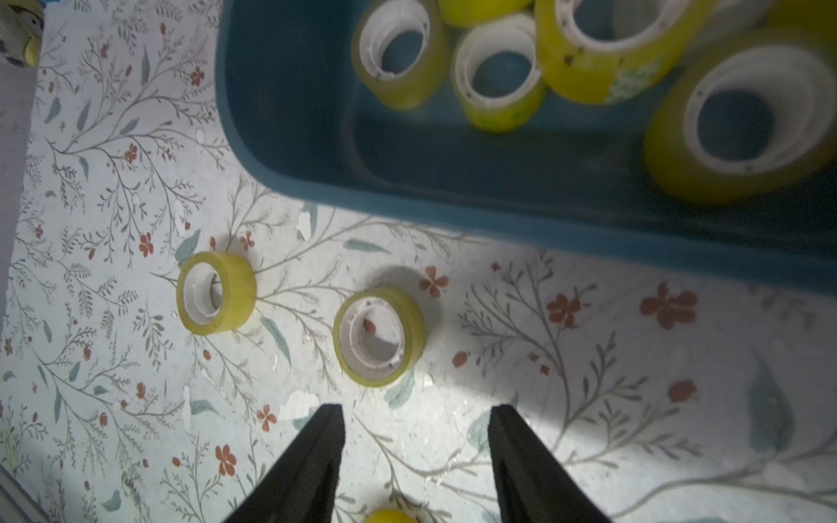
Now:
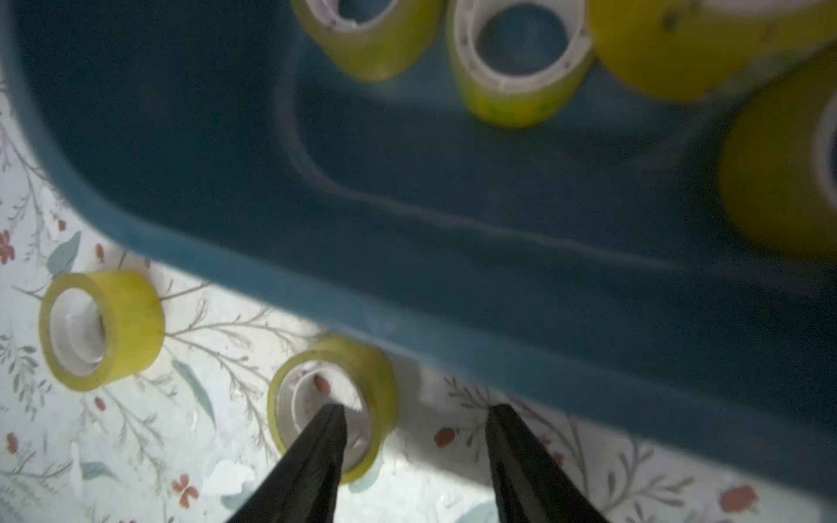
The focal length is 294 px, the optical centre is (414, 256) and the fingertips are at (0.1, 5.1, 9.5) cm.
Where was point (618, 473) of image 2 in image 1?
[590, 377]
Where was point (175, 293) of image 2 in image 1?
[265, 267]
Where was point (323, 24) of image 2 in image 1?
[372, 76]
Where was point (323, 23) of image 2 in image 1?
[373, 75]
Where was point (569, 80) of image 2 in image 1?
[529, 97]
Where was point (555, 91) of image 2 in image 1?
[520, 105]
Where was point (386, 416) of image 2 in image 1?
[416, 339]
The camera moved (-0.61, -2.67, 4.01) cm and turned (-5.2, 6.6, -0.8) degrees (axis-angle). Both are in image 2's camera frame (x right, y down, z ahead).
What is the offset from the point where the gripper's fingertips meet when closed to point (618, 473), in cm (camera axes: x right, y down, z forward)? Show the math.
Same point in image 1: (590, 377)
Lens distortion: small
With the camera's turn undone = (590, 377) rotated by (5.2, -6.6, 0.8) degrees = (541, 343)
Disparity in y = 343 − 473 = -130 px
Pixels from centre = 343 − 256 = 87 px
Depth = (focal length × move down − pixels from centre × move ahead) ÷ disparity = (294 × (-2.67) − 87 × 4.01) ÷ (-130) = (-784.98 − 348.87) ÷ (-130) = -1133.85 ÷ (-130) = 8.7 cm
Right of the camera ≈ 6.1 cm
Down from the camera ≈ 6.0 cm
From the fingertips = (right, down, depth) − fingertips = (6.1, 6.0, 8.7) − (0.1, 5.1, 9.5) = (6.0, 0.9, -0.8) cm
Would closing now pinch that exact spot? no
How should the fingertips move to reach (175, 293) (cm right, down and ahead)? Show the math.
Same point in image 1: (265, 267)
Lens distortion: small
With the camera's turn undone = (265, 267) rotated by (5.2, -6.6, 0.8) degrees = (219, 238)
Disparity in y = 238 − 293 = -55 px
Pixels from centre = 238 − 256 = -18 px
Depth = (focal length × move down − pixels from centre × move ahead) ÷ disparity = (294 × (-2.67) − (-18) × 4.01) ÷ (-55) = (-784.98 − (-72.18)) ÷ (-55) = -712.8 ÷ (-55) = 13.0 cm
Right of the camera = (x − centre x) × depth ÷ focal length = (175 − 414) × 13.0 ÷ 294 = -10.6 cm
Down from the camera = (y − centre y) × depth ÷ focal length = (293 − 256) × 13.0 ÷ 294 = 1.6 cm
From the fingertips = (right, down, depth) − fingertips = (-10.6, 1.6, 13.0) − (0.1, 5.1, 9.5) = (-10.7, -3.5, 3.5) cm
Would closing now pinch that exact spot? no
